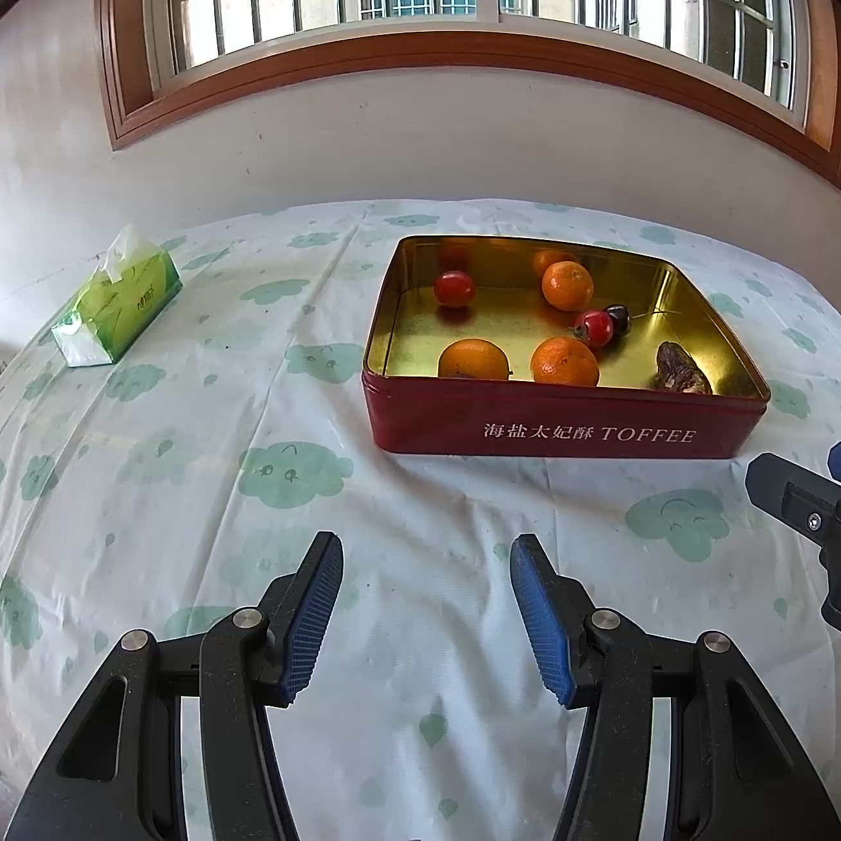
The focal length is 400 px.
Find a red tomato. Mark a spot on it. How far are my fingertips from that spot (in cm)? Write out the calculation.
Where the fingertips would meet: pixel (424, 541), depth ≈ 13.1 cm
Red tomato: pixel (453, 290), depth ≈ 28.5 cm
Ahead = object depth − fingertip depth = 28.5 − 13.1 = 15.4 cm
Right of the fingertips ≈ 2.1 cm
Down from the fingertips ≈ -14.5 cm
Straight-line distance = √(ahead² + right² + down²) = √(15.4² + 2.1² + (-14.5)²) = 21.3 cm
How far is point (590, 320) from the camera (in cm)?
25.5
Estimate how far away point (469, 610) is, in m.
0.157
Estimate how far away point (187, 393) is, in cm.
25.3
